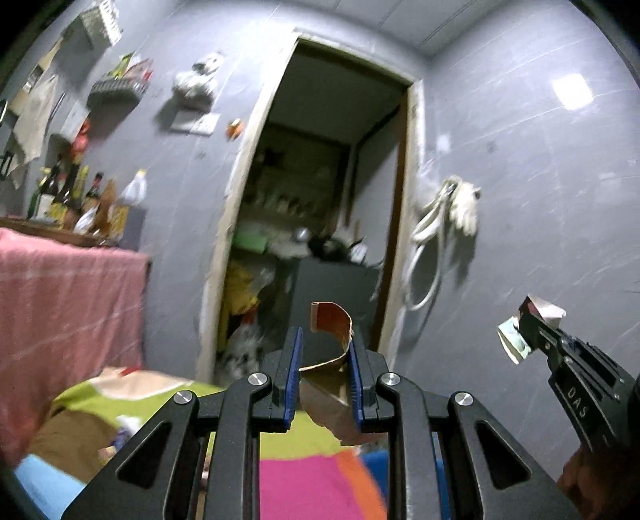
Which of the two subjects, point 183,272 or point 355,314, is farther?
point 355,314

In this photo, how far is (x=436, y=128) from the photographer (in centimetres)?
101.4

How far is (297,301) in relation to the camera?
1.199m

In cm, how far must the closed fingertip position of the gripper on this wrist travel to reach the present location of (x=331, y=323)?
0.8

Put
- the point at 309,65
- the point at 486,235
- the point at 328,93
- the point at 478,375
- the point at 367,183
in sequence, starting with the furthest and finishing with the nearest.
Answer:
1. the point at 367,183
2. the point at 328,93
3. the point at 309,65
4. the point at 486,235
5. the point at 478,375

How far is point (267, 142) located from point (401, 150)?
56.12 inches

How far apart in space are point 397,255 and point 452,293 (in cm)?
28.2

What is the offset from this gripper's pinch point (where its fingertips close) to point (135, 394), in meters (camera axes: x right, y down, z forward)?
(-0.321, 0.181, 0.161)

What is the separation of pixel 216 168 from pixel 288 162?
4.973ft

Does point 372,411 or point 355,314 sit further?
point 355,314

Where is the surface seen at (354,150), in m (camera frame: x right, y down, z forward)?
(0.320, -1.141, 2.143)

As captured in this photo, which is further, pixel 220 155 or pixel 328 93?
pixel 328 93

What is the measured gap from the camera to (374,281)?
1367 mm

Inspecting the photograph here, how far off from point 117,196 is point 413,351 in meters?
1.273

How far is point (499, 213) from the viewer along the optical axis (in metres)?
0.665

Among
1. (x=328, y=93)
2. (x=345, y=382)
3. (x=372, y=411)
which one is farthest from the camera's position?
(x=328, y=93)

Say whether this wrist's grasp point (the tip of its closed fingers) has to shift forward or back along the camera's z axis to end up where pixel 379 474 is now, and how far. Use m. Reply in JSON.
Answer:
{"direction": "forward", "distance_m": 0.276}

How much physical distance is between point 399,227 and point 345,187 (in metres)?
1.253

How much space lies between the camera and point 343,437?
9.6cm

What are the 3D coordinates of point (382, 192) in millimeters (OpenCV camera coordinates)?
(414, -520, 1566)

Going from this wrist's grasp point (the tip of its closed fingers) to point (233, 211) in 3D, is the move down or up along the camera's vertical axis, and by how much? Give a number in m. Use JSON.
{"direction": "up", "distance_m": 0.229}

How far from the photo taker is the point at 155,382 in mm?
348

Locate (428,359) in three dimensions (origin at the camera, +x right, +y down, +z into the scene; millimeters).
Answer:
(433, 365, 879)

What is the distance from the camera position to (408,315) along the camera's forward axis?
0.973m

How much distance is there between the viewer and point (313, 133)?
2096 mm

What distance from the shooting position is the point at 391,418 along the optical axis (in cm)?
6.2

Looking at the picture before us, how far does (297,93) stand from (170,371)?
189.4 centimetres
